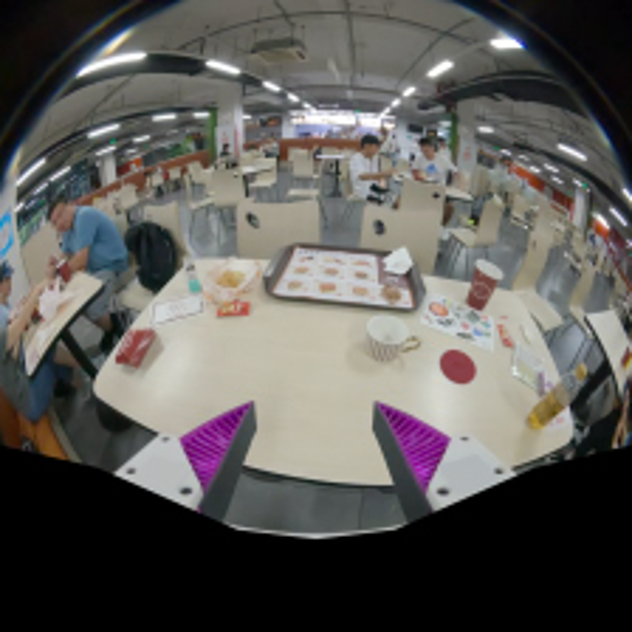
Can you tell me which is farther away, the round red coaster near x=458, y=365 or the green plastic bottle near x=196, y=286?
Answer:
the green plastic bottle
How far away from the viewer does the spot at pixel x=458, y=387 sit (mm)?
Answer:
416 millimeters
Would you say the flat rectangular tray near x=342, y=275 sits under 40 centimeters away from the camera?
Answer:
no
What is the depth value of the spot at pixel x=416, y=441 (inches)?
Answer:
3.8 inches
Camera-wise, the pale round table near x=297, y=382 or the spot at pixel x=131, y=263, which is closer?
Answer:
the pale round table near x=297, y=382
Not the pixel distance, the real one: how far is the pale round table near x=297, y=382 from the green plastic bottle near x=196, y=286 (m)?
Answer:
0.400 meters
